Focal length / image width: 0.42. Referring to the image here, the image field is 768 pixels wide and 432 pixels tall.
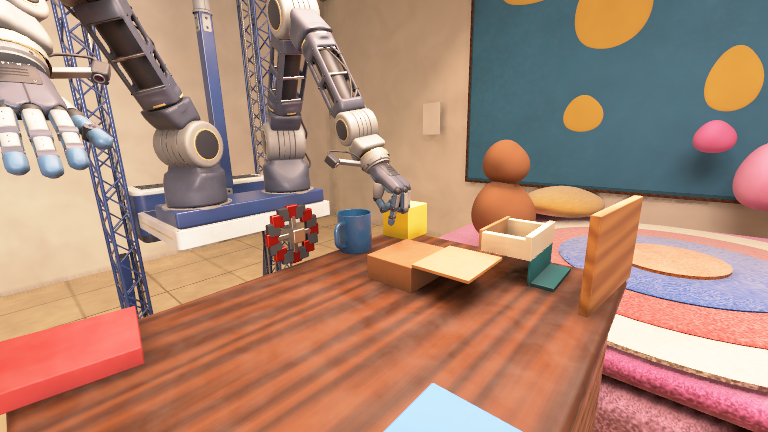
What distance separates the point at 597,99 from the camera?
93.13 inches

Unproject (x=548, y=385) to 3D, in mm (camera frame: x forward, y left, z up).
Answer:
(376, -186, -191)

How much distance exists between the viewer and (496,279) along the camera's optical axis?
65.0 centimetres

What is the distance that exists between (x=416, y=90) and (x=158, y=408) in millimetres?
3400

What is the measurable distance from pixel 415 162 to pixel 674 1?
2212mm

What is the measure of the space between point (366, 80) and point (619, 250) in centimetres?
363.5

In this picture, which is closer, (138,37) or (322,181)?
(138,37)

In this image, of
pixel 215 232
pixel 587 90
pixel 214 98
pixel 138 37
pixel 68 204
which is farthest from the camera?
pixel 68 204

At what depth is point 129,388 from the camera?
38.5 centimetres

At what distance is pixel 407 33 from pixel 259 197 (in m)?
3.008

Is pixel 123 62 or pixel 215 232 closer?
pixel 123 62

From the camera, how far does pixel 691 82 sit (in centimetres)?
203.7

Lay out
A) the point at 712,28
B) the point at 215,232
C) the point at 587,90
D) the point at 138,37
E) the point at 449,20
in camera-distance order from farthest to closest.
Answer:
1. the point at 449,20
2. the point at 587,90
3. the point at 712,28
4. the point at 215,232
5. the point at 138,37

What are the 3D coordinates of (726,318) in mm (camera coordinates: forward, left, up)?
(925, -952, -285)

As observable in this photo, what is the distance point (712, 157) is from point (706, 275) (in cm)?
139.0

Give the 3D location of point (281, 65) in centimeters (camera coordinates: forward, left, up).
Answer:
(82.0, 25.2, 37.0)

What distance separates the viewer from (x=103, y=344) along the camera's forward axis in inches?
16.83

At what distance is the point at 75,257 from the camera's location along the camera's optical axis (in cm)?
263.3

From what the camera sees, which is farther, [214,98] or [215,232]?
[214,98]

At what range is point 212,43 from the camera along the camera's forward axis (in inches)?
37.58

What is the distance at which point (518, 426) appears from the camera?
1.064ft

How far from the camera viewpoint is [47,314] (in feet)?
6.918

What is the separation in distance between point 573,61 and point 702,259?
1722 mm
